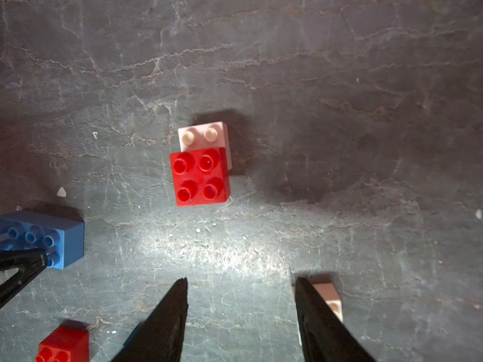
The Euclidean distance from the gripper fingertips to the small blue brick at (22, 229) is 19 cm.
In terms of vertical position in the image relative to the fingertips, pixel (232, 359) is further down.
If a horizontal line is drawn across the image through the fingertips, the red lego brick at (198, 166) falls above it.
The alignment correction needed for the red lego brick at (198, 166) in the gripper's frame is 3 cm left and 4 cm up.
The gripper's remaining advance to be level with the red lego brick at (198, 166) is 5 cm.
